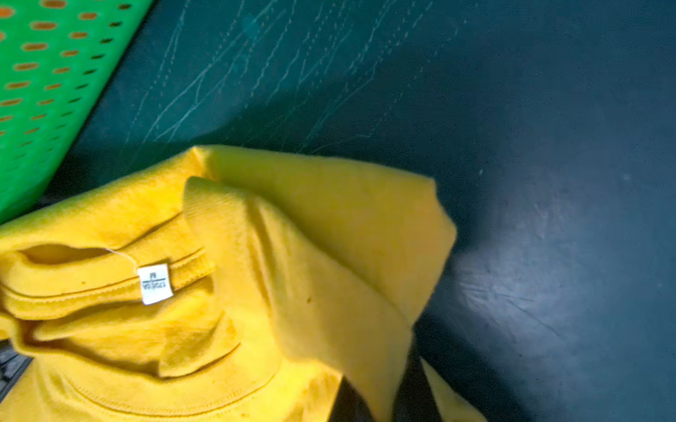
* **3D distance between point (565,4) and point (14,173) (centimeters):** 22.3
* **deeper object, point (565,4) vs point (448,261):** point (448,261)
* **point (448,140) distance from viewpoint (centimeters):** 10.8
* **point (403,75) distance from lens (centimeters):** 10.8
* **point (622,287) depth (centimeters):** 10.2
